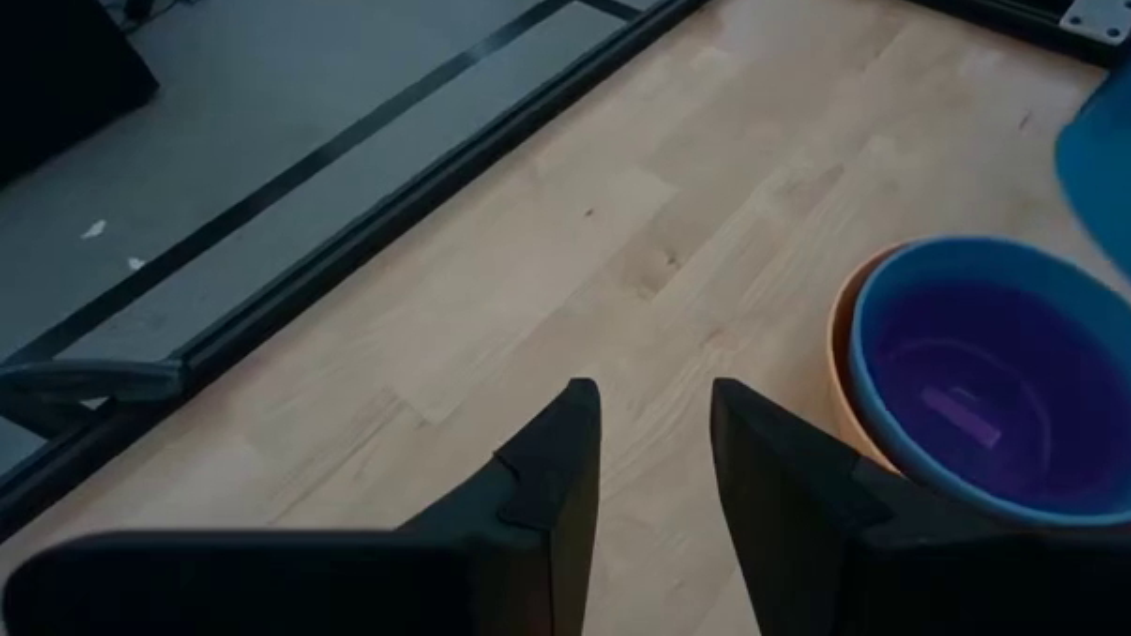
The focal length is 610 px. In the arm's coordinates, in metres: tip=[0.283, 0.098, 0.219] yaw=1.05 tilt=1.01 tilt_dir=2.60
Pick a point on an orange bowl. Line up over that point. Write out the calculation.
Orange bowl: pixel (843, 344)
Spot straight below the gripper: (617, 634)
Error right in the image ≈ 0.113 m
Error up in the image ≈ 0.120 m
Image right, in the arm's axes = (cos(yaw), sin(yaw)) = (cos(1.05), sin(1.05)) = (0.498, 0.867)
Image up, in the arm's axes = (-sin(yaw), cos(yaw)) = (-0.867, 0.498)
Move = error right · image right + error up · image up = 0.113 · (0.498, 0.867) + 0.120 · (-0.867, 0.498) = (-0.048, 0.158) m
New position = tip + move = (0.283, 0.098) + (-0.048, 0.158) = (0.235, 0.256) m
Length of the move = √((-0.048)² + 0.158²) = 0.165 m
Lined up before the move (within 0.02 m)? 0.165 ≥ 0.02, so no
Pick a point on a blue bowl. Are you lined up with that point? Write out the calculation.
Blue bowl: pixel (882, 327)
Spot straight below the gripper: (617, 634)
Error right in the image ≈ 0.149 m
Error up in the image ≈ 0.146 m
Image right, in the arm's axes = (cos(yaw), sin(yaw)) = (cos(1.05), sin(1.05)) = (0.498, 0.867)
Image up, in the arm's axes = (-sin(yaw), cos(yaw)) = (-0.867, 0.498)
Move = error right · image right + error up · image up = 0.149 · (0.498, 0.867) + 0.146 · (-0.867, 0.498) = (-0.052, 0.202) m
New position = tip + move = (0.283, 0.098) + (-0.052, 0.202) = (0.231, 0.300) m
Length of the move = √((-0.052)² + 0.202²) = 0.209 m
Lined up (within 0.02 m)? 0.209 ≥ 0.02, so no
